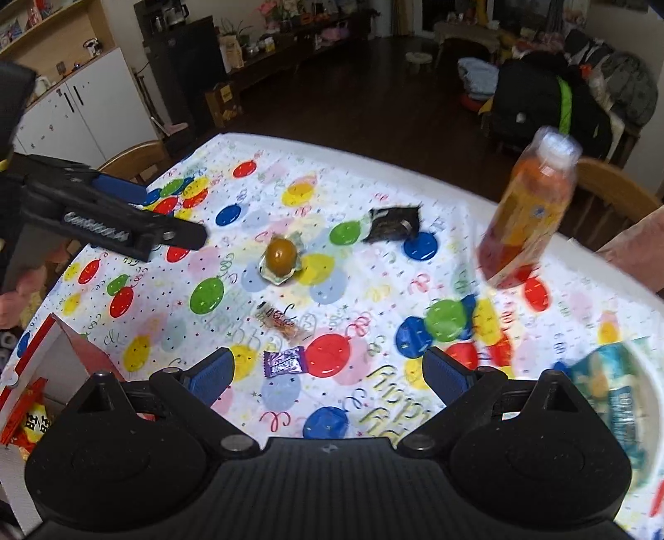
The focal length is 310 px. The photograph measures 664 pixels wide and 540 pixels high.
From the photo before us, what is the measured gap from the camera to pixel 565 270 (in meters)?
0.325

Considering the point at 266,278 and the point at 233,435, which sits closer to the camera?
the point at 233,435

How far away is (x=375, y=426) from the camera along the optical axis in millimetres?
261

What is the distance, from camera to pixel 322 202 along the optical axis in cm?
42.8

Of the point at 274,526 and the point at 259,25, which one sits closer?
the point at 274,526

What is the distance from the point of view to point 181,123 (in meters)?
2.070

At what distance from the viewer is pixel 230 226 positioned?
1.391 ft

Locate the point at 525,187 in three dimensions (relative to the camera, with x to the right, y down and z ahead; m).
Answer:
(0.176, -0.080, 0.229)

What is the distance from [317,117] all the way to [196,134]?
945mm

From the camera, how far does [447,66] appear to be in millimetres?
2504

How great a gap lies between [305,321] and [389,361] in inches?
3.88

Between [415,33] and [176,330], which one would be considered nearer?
[176,330]

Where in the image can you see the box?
(54, 374)

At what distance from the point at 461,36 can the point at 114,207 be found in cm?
331.8

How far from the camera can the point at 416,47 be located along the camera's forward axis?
9.768 ft

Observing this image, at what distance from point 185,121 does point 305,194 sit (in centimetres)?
220.6

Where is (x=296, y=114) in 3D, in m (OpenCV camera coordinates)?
(-0.232, -1.176, 2.030)

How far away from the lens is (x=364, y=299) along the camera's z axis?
33.8cm
